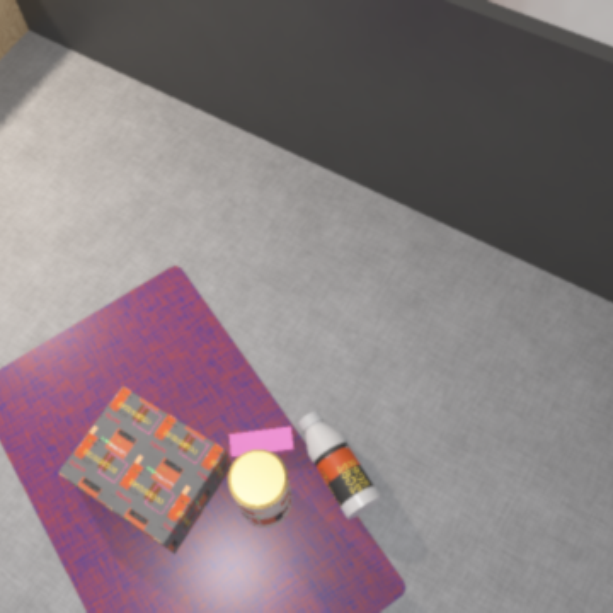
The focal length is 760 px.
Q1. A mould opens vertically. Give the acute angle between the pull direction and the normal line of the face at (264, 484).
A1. ~0 deg

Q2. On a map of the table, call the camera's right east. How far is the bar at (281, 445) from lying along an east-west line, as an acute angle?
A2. ~8 deg

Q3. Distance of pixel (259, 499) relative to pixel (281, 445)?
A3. ~5 in

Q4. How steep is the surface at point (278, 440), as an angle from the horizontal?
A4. ~1 deg

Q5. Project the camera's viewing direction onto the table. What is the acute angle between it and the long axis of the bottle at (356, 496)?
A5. ~28 deg

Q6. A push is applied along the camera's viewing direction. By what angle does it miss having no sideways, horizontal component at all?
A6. ~26 deg

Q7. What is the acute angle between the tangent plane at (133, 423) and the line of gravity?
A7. ~90 deg

